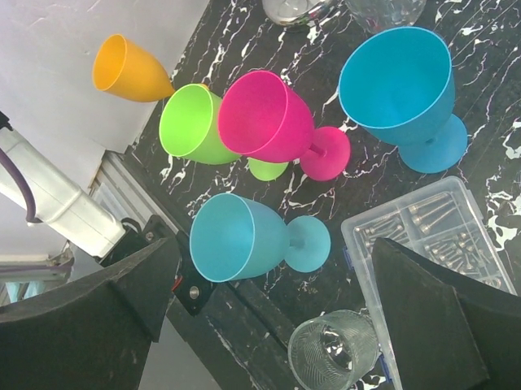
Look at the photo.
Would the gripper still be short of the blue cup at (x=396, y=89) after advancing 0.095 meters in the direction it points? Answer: Yes.
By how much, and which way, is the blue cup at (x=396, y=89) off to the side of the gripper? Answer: Right by 11 centimeters.
